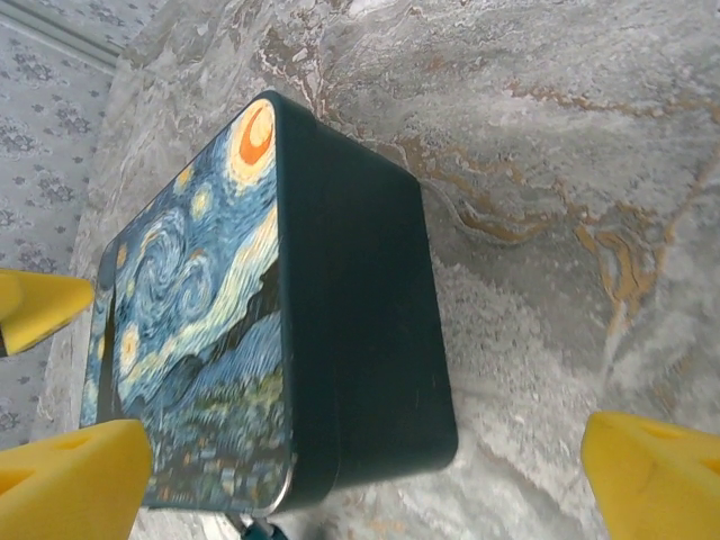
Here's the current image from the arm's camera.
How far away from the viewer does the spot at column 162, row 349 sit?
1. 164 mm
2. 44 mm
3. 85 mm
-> 1
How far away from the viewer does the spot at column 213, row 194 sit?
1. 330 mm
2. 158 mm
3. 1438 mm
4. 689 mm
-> 2
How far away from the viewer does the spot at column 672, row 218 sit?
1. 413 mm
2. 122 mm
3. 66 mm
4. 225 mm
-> 2
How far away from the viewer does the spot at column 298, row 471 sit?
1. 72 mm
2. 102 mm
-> 2
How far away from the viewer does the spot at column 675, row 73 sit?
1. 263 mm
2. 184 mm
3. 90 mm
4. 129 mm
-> 4
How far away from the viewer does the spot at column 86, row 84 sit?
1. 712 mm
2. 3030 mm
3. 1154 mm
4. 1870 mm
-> 1
